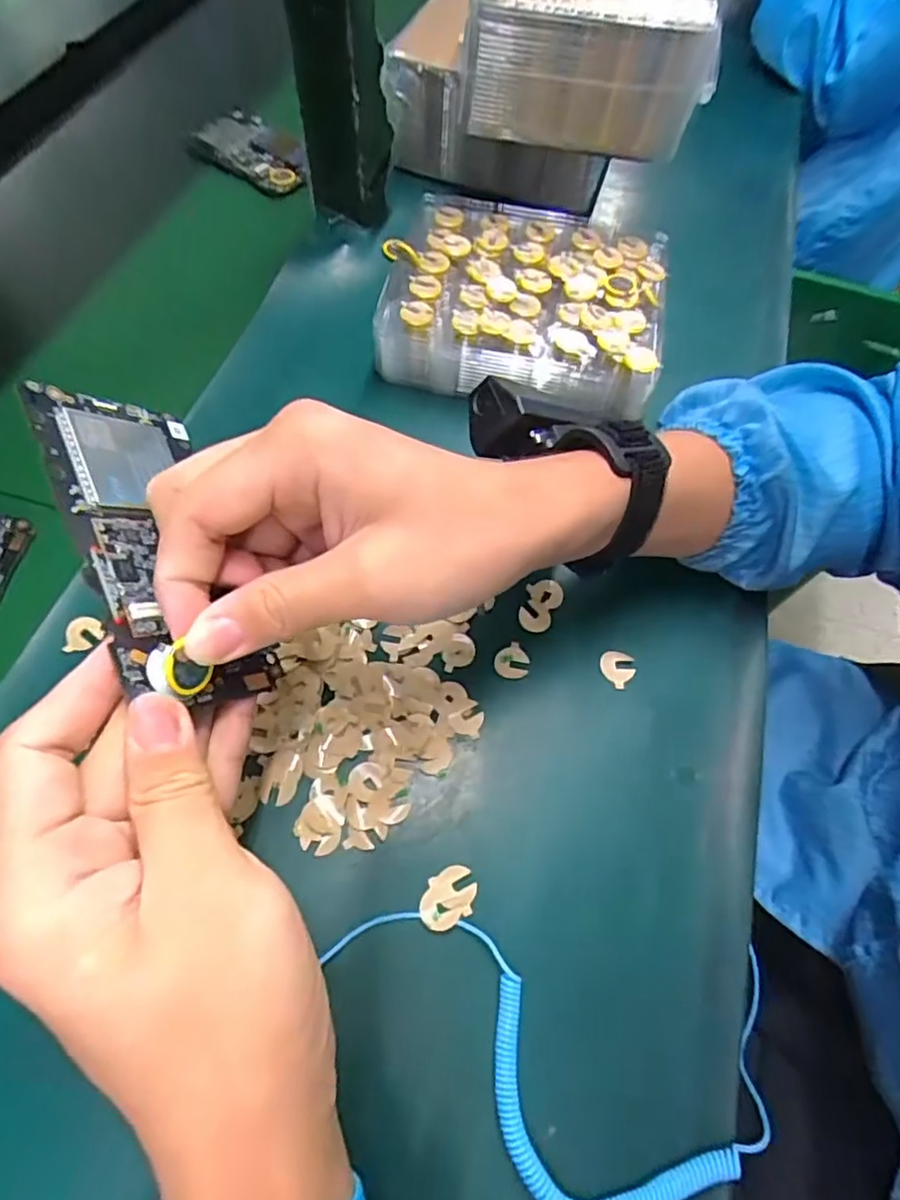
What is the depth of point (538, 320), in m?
0.392
